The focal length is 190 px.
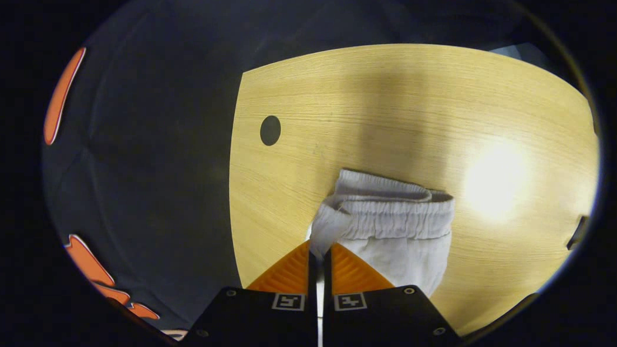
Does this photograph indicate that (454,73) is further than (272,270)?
Yes

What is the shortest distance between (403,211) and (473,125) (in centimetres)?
13.4

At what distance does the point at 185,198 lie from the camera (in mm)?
322

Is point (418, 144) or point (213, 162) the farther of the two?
point (213, 162)

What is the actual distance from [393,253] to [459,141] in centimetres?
15.8

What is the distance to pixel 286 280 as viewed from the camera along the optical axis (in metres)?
0.09

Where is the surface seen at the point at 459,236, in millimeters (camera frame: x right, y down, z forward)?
(169, 85, 150)

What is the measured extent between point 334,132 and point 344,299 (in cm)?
22.4

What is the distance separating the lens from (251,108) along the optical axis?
0.37 meters

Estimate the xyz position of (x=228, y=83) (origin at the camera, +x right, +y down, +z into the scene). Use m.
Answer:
(-0.192, -0.236, 0.364)

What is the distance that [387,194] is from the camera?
20.1 cm

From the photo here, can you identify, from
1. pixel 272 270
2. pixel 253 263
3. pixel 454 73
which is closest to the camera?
pixel 272 270

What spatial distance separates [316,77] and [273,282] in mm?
299

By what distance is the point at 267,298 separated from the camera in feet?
0.22

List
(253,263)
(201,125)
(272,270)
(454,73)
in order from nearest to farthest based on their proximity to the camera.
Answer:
(272,270) → (454,73) → (201,125) → (253,263)

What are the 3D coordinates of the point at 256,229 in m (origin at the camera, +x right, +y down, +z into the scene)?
(-0.116, 0.142, 0.387)

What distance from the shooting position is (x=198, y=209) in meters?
0.35

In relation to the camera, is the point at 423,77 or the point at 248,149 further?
the point at 248,149

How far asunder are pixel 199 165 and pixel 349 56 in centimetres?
35.9

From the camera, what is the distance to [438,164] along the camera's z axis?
0.17 metres

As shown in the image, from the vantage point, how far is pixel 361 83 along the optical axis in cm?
21.5

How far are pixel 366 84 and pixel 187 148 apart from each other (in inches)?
13.42

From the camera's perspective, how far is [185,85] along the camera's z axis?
10.83 inches
